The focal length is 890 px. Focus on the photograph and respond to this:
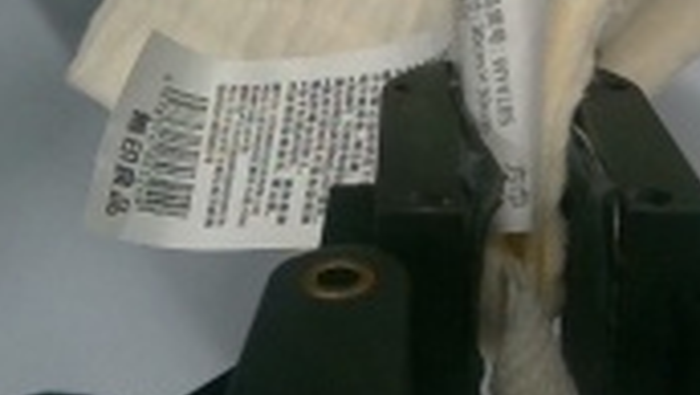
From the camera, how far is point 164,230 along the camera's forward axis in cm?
12.9

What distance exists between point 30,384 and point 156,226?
19.6 cm

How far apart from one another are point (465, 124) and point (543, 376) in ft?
0.091

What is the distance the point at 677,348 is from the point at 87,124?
0.987 feet

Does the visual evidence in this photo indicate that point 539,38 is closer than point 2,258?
Yes

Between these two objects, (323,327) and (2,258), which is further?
(2,258)

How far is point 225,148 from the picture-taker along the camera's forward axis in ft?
0.444

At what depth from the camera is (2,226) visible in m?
0.338

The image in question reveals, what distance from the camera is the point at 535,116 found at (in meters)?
0.091

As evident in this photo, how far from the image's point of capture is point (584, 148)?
8.7 centimetres

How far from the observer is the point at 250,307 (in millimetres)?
284

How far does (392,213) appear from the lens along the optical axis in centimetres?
8.1

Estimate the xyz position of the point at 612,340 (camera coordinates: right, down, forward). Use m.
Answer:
(0.023, 0.012, 0.078)

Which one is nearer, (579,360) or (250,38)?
(579,360)

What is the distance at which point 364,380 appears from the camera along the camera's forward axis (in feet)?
0.206

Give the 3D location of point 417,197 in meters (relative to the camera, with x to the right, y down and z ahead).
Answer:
(0.006, 0.000, 0.082)

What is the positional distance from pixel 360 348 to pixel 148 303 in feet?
0.795
